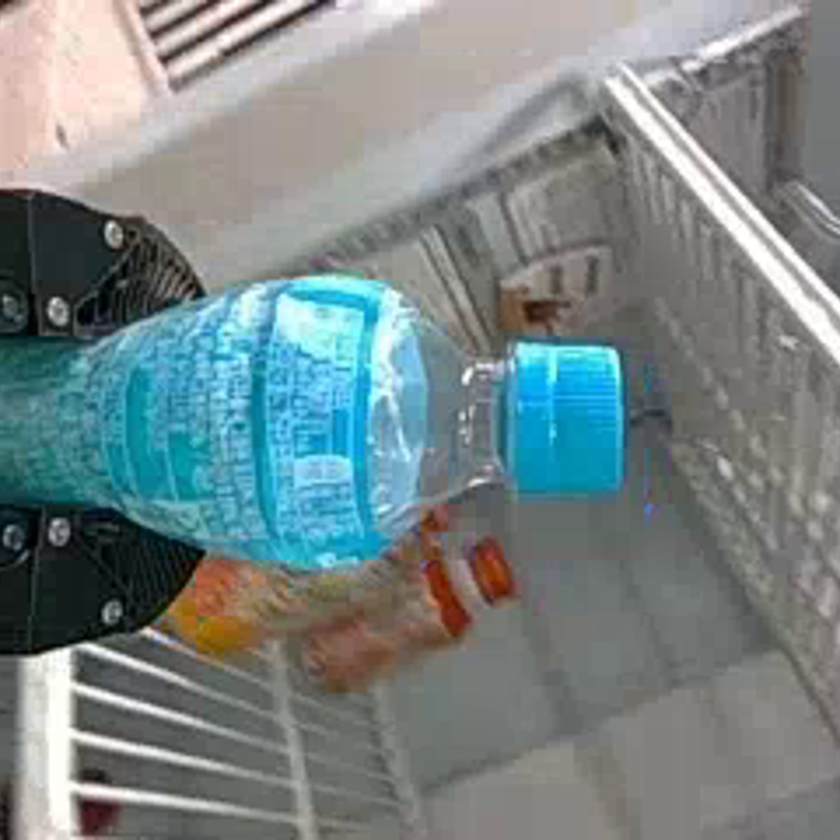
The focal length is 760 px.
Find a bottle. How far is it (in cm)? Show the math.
Position in the image: (281, 414)
Edges: (218, 295), (218, 551)
Span in the image = 551 - 295 = 256 px
Physical span ≈ 4.6 cm
Depth = focal length × physical span / span in the image = 760 × 4.6 / 256 = 13.7 cm
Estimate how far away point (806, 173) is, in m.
0.439
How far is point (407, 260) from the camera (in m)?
0.402
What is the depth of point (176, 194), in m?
0.335
